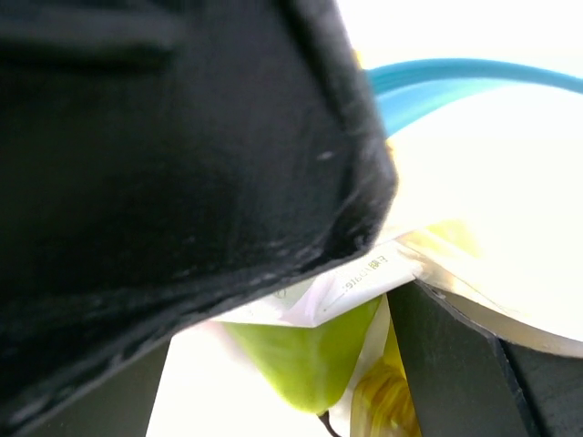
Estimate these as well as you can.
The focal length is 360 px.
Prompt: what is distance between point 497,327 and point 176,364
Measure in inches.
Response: Approximately 5.9 in.

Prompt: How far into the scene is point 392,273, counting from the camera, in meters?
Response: Depth: 0.122 m.

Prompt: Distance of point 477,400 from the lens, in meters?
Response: It's 0.079 m away.

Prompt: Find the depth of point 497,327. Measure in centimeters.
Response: It's 8.4 cm away.

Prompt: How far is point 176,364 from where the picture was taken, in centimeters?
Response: Somewhere near 17.9 cm.

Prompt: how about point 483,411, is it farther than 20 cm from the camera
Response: Nope

